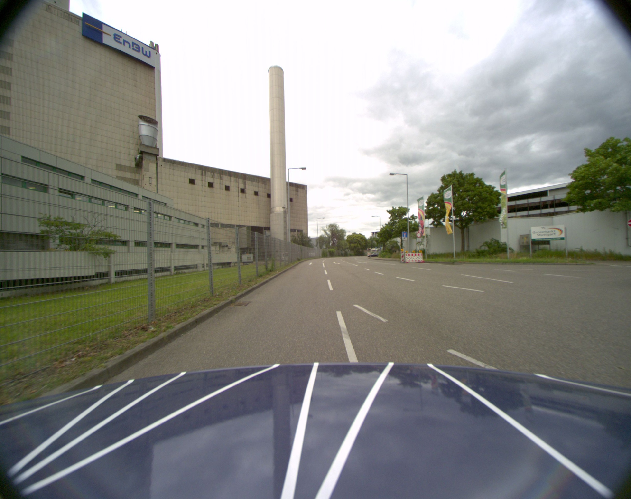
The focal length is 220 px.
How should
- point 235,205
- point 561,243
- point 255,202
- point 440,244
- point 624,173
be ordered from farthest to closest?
point 255,202 > point 235,205 > point 440,244 > point 561,243 > point 624,173

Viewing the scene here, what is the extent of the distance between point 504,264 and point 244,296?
19.9m

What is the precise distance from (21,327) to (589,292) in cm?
1501

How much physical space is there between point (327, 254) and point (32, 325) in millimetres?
66986

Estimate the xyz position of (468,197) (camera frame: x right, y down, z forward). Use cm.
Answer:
(1761, -631, 2571)

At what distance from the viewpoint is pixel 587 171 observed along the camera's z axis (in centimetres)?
1730

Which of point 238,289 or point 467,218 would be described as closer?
point 238,289

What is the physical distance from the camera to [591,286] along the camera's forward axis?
26.2 feet

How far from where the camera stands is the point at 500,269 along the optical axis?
46.8 ft

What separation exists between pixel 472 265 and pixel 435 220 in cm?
1525

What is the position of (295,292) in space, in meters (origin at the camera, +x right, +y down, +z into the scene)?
(-0.88, 1.64, 9.07)

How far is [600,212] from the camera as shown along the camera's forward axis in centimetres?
1924

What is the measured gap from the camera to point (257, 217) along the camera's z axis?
75.7 m

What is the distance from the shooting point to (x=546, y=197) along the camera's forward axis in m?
60.8

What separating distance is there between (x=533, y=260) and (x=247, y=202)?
70881mm

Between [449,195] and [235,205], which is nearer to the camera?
[449,195]

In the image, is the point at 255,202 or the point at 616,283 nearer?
the point at 616,283

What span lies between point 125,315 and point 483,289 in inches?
439

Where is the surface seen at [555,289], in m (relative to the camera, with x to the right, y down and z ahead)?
(8.26, 1.29, 7.66)

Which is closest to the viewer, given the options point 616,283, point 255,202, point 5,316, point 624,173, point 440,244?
point 5,316

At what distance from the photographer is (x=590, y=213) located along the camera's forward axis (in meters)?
20.1

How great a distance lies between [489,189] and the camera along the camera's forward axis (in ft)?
80.6

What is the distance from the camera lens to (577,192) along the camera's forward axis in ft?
58.7
